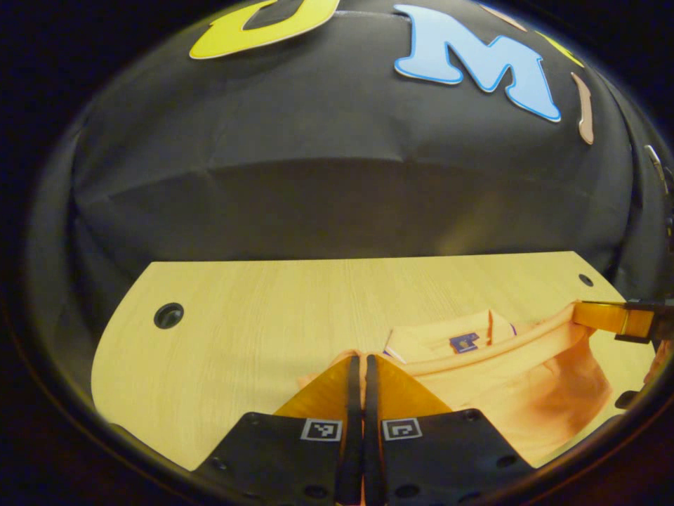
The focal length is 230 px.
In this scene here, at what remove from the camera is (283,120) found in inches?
10.70

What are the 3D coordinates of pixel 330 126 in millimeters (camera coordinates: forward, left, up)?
(280, 15, 208)

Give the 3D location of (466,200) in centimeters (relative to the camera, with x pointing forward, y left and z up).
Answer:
(33.9, -22.5, 10.8)

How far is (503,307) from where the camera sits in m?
0.273

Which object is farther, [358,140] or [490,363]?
[358,140]

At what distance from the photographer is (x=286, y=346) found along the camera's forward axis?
0.241m

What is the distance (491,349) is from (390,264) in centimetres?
23.1

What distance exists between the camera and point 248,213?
13.90 inches

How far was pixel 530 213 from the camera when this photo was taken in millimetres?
348

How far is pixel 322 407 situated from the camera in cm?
7.6

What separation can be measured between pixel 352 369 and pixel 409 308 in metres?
0.199

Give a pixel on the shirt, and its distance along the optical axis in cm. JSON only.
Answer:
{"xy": [509, 379], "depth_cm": 15.4}

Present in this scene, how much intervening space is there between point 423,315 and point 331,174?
0.266m

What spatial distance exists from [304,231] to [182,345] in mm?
279

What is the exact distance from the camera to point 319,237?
383 millimetres

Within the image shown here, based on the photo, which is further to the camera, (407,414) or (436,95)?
(436,95)

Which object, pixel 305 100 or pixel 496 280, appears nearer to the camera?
pixel 305 100

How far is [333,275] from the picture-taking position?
13.87 inches
